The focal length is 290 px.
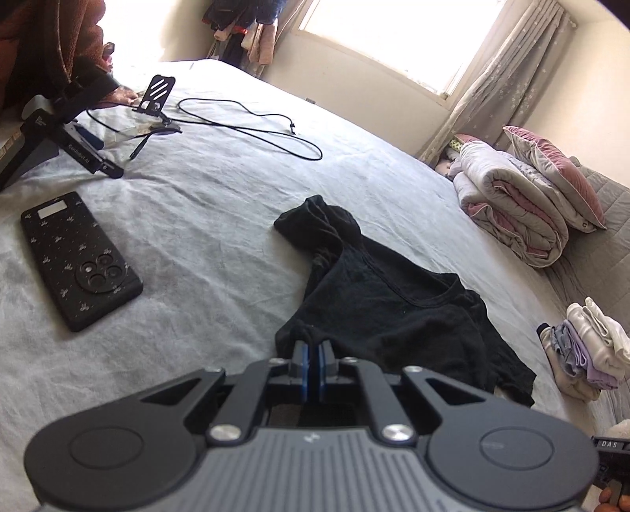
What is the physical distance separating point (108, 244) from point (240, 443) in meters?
0.23

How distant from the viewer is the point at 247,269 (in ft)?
0.92

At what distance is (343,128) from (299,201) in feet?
2.72

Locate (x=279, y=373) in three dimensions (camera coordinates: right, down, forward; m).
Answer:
(-0.011, 0.034, 0.101)

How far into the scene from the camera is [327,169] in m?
0.60

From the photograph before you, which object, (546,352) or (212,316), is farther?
(546,352)

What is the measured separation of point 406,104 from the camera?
2001 mm

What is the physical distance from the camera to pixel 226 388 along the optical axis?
0.09 metres

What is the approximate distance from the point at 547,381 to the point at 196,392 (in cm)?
60.2

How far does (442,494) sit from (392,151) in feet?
4.40

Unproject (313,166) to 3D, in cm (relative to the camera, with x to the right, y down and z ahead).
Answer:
(0.6, -22.8, 57.9)

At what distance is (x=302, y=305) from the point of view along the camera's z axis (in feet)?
0.88

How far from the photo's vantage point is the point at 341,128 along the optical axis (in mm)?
1053

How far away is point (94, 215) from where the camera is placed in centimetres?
23.1

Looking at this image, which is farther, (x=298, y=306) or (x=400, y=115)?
(x=400, y=115)

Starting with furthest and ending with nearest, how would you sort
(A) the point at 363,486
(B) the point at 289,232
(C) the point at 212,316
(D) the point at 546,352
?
1. (D) the point at 546,352
2. (B) the point at 289,232
3. (C) the point at 212,316
4. (A) the point at 363,486

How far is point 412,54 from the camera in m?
1.83

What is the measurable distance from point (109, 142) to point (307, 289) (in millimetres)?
383

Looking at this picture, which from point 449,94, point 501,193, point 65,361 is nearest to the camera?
point 65,361

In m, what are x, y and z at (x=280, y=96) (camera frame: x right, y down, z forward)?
(-0.130, -0.787, 1.108)

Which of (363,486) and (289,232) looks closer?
(363,486)

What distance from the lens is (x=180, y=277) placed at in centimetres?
23.4

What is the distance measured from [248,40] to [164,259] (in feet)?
7.68
